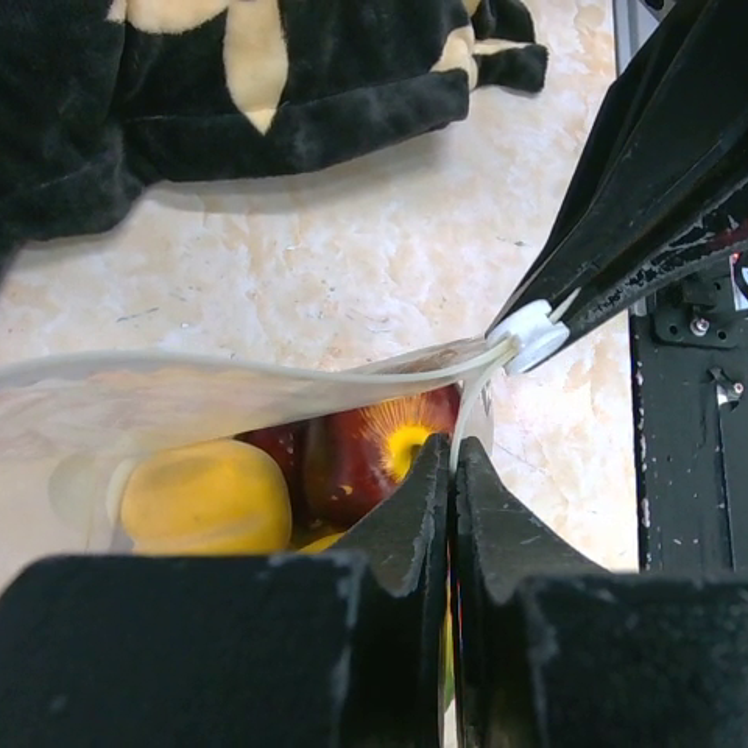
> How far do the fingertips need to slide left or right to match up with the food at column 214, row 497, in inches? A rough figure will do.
Left by 3 inches
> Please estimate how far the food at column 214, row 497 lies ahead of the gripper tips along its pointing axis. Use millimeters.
26 millimeters
